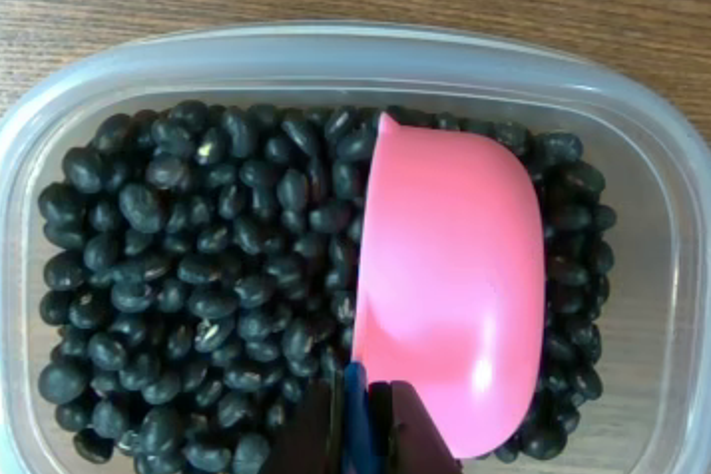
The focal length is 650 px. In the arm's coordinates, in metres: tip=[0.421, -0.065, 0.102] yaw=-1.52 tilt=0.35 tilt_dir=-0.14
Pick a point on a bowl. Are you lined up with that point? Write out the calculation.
Bowl: pixel (96, 88)
Where the gripper would land: (347, 307)
Error right in the picture ≈ -0.051 m
Error up in the picture ≈ 0.049 m
Picture right, in the arm's axes = (cos(yaw), sin(yaw)) = (cos(-1.52), sin(-1.52)) = (0.051, -0.999)
Picture up, in the arm's axes = (-sin(yaw), cos(yaw)) = (0.999, 0.051)
Move = error right × picture right + error up × picture up = -0.051 × (0.051, -0.999) + 0.049 × (0.999, 0.051) = (0.046, 0.053) m
Goal = tip + move = (0.421, -0.065) + (0.046, 0.053) = (0.467, -0.012) m
Distance to move = √(0.046² + 0.053²) = 0.070 m
Lined up (within 0.02 m)? 0.070 ≥ 0.02, so no
